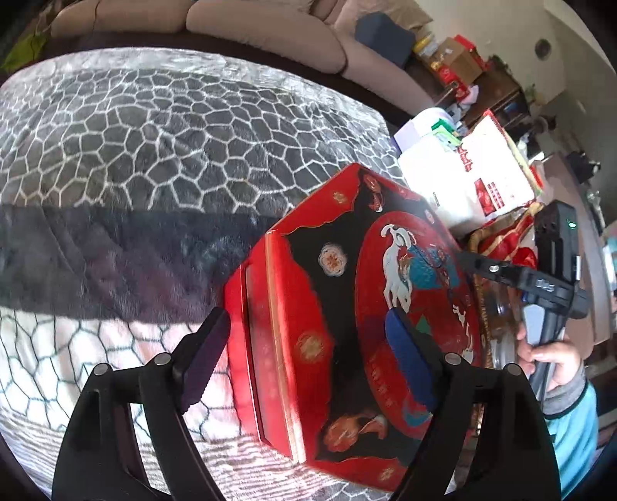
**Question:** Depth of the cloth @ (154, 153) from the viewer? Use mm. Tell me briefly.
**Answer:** I'd estimate 185 mm.

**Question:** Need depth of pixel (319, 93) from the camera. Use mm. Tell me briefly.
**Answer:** It's roughly 376 mm from the lens.

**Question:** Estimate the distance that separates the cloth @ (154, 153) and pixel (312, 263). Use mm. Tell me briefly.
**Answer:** They're about 194 mm apart.

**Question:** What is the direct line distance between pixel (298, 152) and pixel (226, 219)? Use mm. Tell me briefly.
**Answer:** Roughly 139 mm in a straight line.

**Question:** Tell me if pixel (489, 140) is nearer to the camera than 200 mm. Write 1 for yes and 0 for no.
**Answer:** 0

